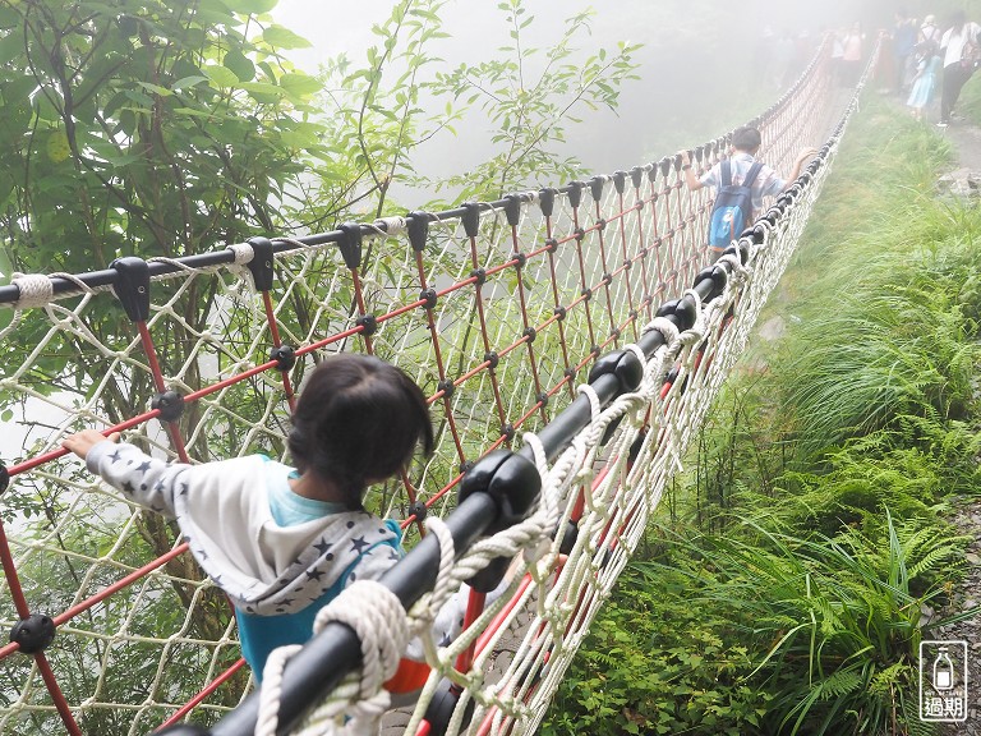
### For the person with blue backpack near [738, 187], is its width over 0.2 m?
Yes

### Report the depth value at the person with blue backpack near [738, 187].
About 3.77 m

